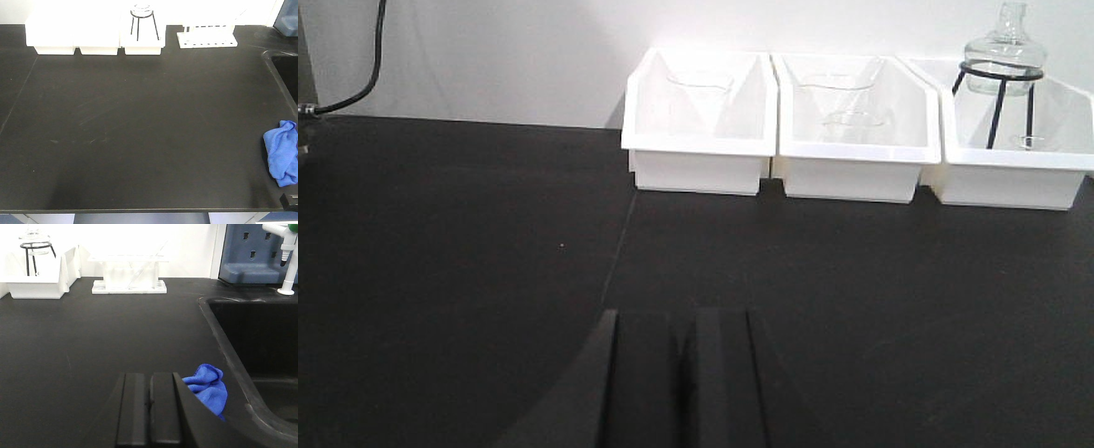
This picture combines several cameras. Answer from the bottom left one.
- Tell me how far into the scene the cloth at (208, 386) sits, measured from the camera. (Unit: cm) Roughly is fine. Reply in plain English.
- From where the picture was taken, the cloth at (208, 386) is about 33 centimetres away.
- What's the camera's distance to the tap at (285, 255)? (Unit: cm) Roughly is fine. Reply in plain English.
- In this image, the depth of the tap at (285, 255) is roughly 52 centimetres.
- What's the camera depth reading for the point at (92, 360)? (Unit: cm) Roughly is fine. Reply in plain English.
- Seen from the camera, the point at (92, 360) lies at a depth of 40 centimetres.
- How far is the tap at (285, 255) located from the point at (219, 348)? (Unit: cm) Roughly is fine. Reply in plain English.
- The distance separating the tap at (285, 255) and the point at (219, 348) is roughly 27 centimetres.
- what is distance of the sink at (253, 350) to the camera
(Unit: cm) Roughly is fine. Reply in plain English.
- The distance between the lens and the sink at (253, 350) is 73 centimetres.
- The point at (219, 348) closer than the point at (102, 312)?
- yes
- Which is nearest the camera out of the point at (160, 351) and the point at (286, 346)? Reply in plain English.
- For the point at (160, 351) versus the point at (286, 346), closer to the camera is the point at (160, 351).
